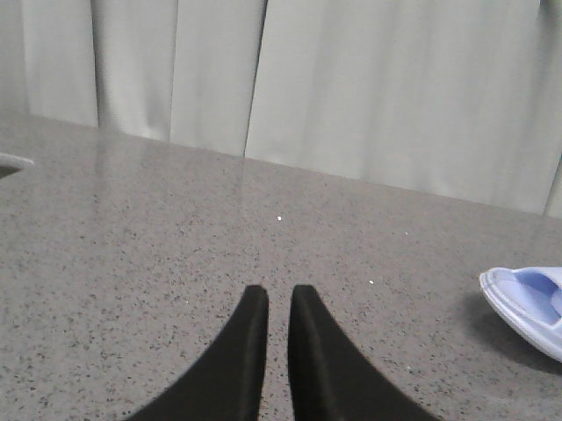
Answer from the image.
Depth-wise, of pixel x=305, y=212 and pixel x=431, y=132, the nearer is pixel x=305, y=212.
Measured in 3D, the distance from pixel x=438, y=382 to pixel x=28, y=188 is 42cm.
Pixel x=28, y=32 appears at a camera distance of 62cm.
Seen from the camera, pixel x=28, y=188 lies at a depth of 45cm.
The distance of pixel x=28, y=32 from pixel x=431, y=132 is about 58cm.
Seen from the camera, pixel x=507, y=288 lies at a depth of 33cm.
Depth comparison of pixel x=435, y=40 and pixel x=438, y=382: the farther is pixel x=435, y=40.
